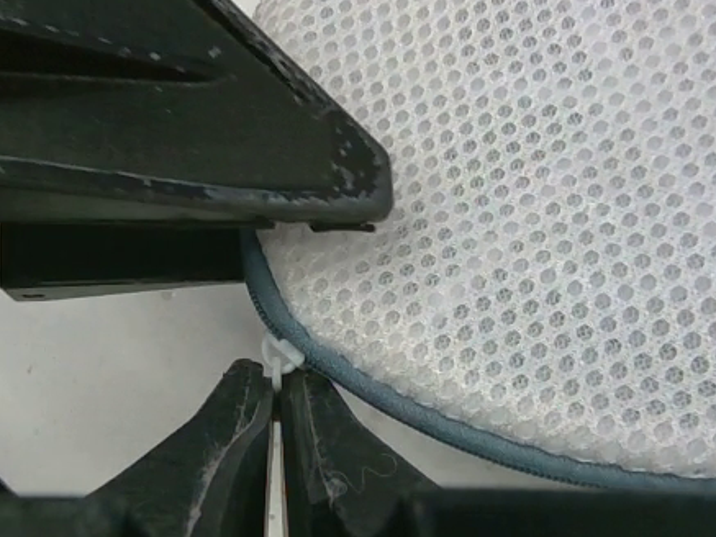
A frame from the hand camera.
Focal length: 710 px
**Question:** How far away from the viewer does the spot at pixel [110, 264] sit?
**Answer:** 16.4 centimetres

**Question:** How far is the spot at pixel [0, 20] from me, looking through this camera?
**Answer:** 9.9 centimetres

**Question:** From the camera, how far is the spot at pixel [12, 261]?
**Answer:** 16.1 centimetres

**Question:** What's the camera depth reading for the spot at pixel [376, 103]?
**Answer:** 15.3 centimetres

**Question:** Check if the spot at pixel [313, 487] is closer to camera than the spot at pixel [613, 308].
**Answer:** yes

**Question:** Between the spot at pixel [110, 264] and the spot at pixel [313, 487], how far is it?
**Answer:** 10.0 centimetres

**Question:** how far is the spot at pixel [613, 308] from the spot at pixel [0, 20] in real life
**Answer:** 11.0 centimetres

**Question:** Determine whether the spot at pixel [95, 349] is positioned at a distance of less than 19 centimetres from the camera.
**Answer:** no

